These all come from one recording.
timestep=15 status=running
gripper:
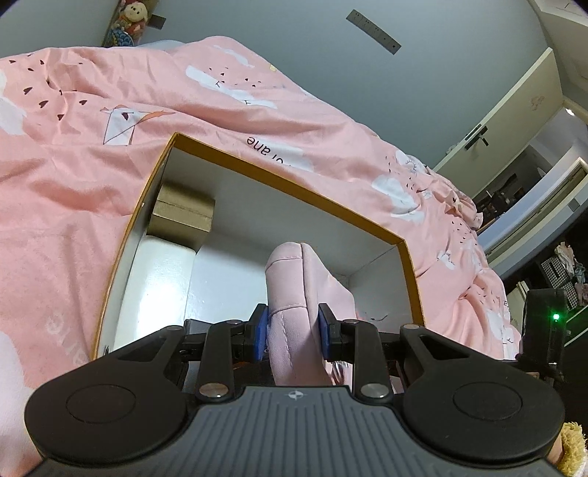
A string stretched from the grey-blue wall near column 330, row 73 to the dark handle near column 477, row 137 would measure 1.17 metres.
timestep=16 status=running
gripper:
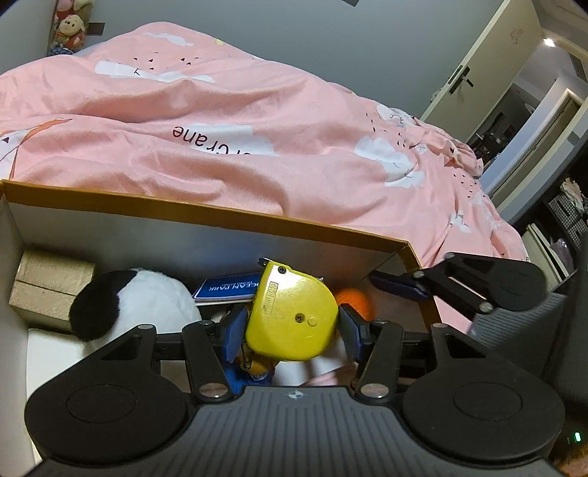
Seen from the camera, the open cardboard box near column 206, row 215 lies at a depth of 0.14 metres.
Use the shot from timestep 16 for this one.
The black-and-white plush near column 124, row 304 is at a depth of 0.12 metres.
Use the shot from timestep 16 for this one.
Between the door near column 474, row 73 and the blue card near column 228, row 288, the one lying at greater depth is the door.
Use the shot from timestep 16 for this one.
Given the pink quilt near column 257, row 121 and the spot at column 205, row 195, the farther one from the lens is the pink quilt near column 257, row 121.
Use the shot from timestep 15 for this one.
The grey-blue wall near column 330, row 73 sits 1.57 metres from the camera.
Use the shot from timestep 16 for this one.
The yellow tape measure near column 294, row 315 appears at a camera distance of 0.14 metres.
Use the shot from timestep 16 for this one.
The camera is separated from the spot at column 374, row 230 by 0.37 metres.
